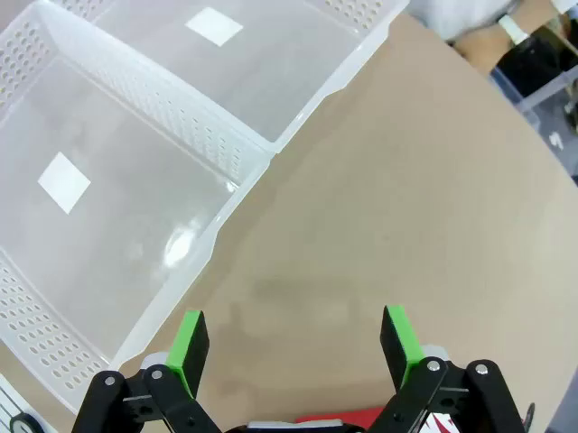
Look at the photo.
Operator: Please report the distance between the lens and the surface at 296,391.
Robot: In camera coordinates, the surface at 296,391 has a depth of 25.0 centimetres.
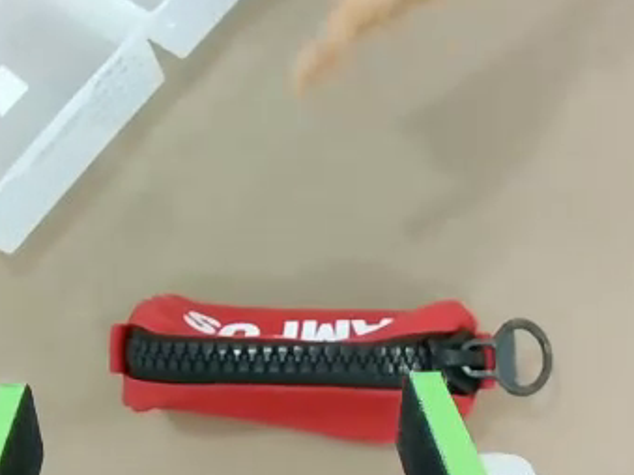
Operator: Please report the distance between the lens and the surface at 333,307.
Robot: In camera coordinates, the surface at 333,307 has a depth of 44.7 centimetres.
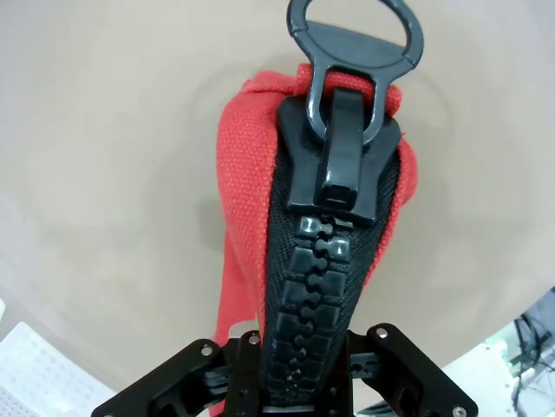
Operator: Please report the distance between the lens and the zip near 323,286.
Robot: In camera coordinates, the zip near 323,286 has a depth of 7.0 centimetres.
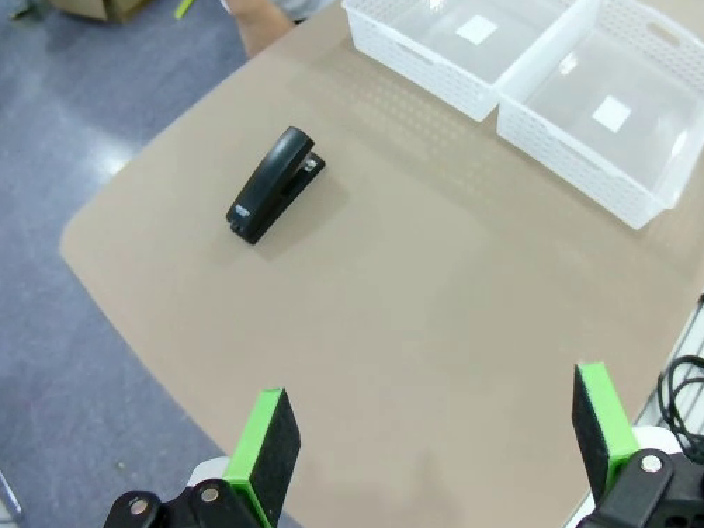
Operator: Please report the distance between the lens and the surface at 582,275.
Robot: In camera coordinates, the surface at 582,275 has a depth of 47.9 centimetres.
